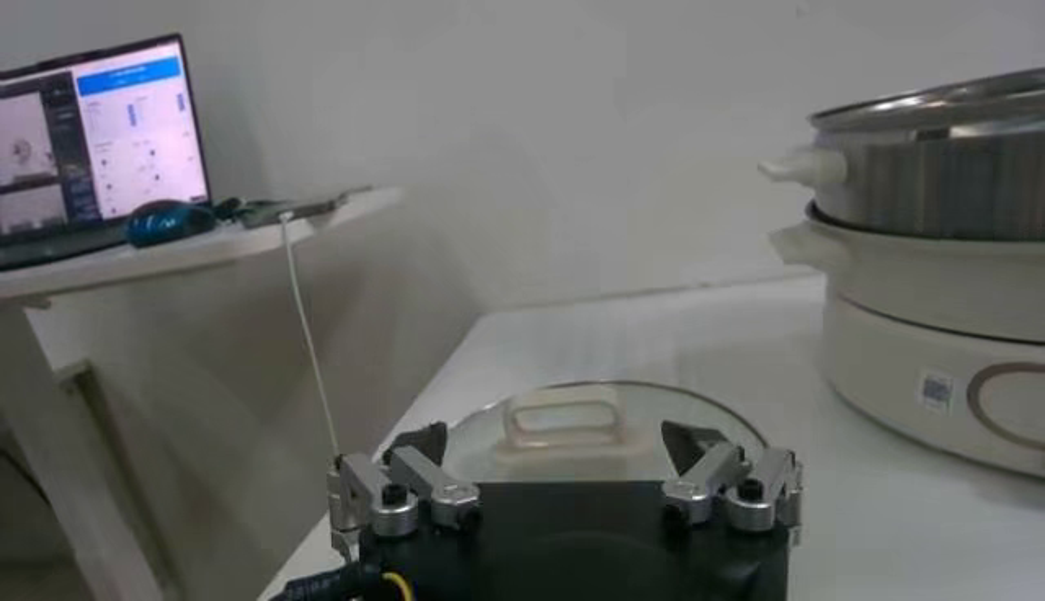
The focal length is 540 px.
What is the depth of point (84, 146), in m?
0.753
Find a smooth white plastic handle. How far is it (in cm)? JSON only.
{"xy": [552, 399], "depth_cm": 37.7}
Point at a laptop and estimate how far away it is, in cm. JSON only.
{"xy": [100, 129], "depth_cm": 74.7}
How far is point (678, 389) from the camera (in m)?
0.489
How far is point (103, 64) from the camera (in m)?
0.735
